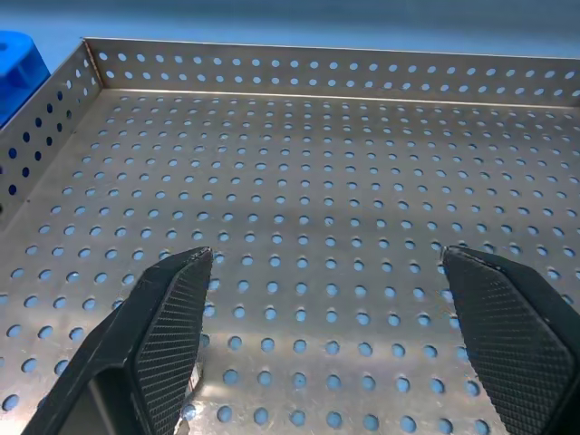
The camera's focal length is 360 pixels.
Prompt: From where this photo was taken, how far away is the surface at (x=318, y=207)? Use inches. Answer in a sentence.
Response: The camera sees the surface at (x=318, y=207) at a depth of 9.5 inches.

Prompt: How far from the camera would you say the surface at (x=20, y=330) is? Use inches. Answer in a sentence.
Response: The range from the camera to the surface at (x=20, y=330) is 7.3 inches.

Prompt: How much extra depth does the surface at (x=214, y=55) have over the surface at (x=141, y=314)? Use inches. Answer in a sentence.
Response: The surface at (x=214, y=55) is more remote from the camera than the surface at (x=141, y=314) by 9.2 inches.

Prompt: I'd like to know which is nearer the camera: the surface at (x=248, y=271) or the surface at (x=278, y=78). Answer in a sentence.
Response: Between the surface at (x=248, y=271) and the surface at (x=278, y=78), the one that comes first in depth is the surface at (x=248, y=271).

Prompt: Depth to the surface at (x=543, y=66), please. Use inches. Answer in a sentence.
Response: Seen from the camera, the surface at (x=543, y=66) lies at a depth of 11.6 inches.

